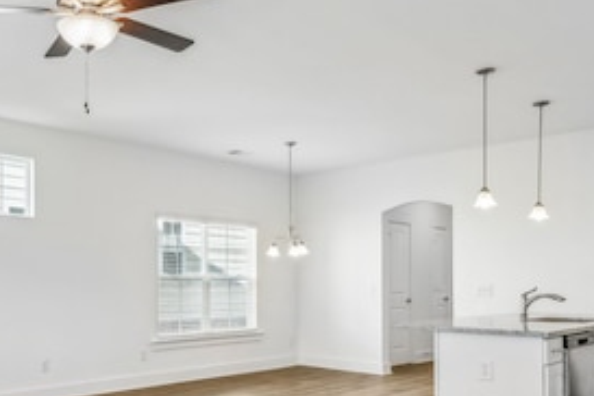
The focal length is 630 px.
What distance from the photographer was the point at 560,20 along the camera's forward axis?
14.7 feet

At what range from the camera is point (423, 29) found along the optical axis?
4445 millimetres

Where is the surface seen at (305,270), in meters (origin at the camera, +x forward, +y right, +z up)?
(9.40, 0.08, -1.08)

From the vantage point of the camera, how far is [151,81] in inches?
199

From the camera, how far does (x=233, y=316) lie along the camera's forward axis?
8.42 metres

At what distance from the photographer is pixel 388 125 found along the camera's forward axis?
6.90 metres

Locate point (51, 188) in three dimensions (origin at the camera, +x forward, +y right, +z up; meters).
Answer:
(6.22, -2.54, 0.12)

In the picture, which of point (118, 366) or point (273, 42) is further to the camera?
point (118, 366)

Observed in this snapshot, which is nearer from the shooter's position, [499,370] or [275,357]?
[499,370]

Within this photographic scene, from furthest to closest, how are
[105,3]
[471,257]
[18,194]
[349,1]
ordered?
[471,257], [18,194], [349,1], [105,3]

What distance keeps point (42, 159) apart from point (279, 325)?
4.33m

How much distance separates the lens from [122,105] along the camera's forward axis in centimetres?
565

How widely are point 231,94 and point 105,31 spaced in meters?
2.57

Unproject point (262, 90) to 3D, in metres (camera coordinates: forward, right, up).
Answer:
(5.49, -0.33, 0.88)

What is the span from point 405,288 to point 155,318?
165 inches

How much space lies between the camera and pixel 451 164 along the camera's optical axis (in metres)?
8.26

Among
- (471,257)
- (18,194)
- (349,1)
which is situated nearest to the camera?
(349,1)

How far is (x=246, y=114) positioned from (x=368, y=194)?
3.14 meters

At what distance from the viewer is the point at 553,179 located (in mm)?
7600

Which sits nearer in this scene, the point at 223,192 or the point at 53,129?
the point at 53,129

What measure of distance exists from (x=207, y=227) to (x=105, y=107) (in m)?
2.82

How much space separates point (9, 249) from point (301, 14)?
142 inches

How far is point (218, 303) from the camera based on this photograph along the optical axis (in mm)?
8199
